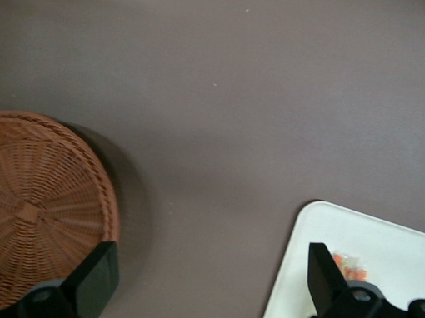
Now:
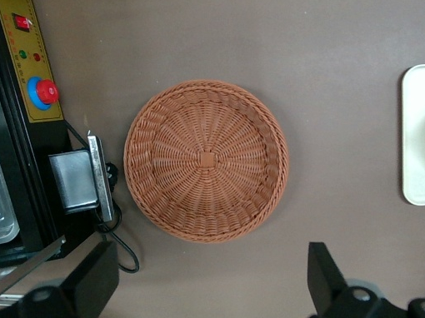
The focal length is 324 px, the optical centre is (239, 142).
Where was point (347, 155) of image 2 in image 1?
[203, 273]
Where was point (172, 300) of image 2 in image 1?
out of view
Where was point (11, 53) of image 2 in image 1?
out of view
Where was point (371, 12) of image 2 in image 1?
[292, 115]
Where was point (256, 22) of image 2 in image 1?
[153, 72]
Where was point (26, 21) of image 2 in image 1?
out of view
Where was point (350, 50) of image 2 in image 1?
[252, 150]
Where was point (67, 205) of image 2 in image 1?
out of view
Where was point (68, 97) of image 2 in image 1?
out of view
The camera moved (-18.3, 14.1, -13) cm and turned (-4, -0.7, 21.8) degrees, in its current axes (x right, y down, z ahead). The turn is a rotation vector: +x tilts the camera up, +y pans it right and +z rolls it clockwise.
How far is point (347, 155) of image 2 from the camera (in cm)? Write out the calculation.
In image 1: (203, 273)
Lens distortion: small
Without the rotation = (203, 273) rotated by (4, 0.7, -21.8) degrees = (253, 251)
Parallax in y = 251 - 155 = 96 px
Pixels from centre = 251 - 142 = 109 px
Depth = (focal length * move down - pixels from centre * move ahead) / parallax = (324 * 14.1 - 109 * (-13)) / 96 = (4568.4 - (-1417)) / 96 = 5985.4 / 96 = 62.3 cm
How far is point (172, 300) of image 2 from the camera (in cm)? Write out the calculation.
In image 1: out of view, so can't triangulate
Depth by eye ~ 66.8 cm
